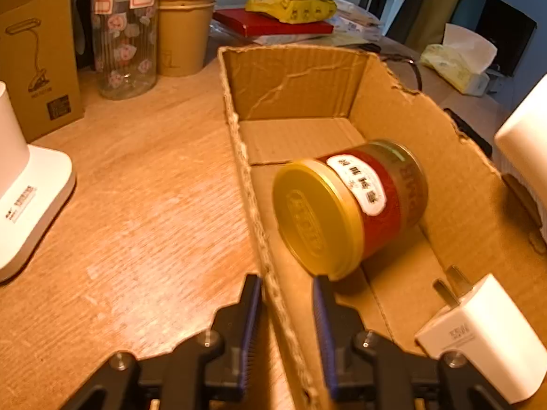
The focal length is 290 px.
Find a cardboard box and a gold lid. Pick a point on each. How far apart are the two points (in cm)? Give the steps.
Cardboard box: at (294, 102), depth ≈ 22.2 cm
Gold lid: at (318, 215), depth ≈ 11.9 cm
Difference in the image plane ≈ 9.0 cm
Depth difference = 22.2 - 11.9 = 10.3 cm
Total distance = sqrt(difference in the image plane^2 + depth difference^2) = sqrt(9.0^2 + 10.3^2) = 13.7 cm
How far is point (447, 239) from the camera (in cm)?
15.7
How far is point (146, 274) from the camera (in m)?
0.130
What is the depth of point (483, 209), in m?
0.131
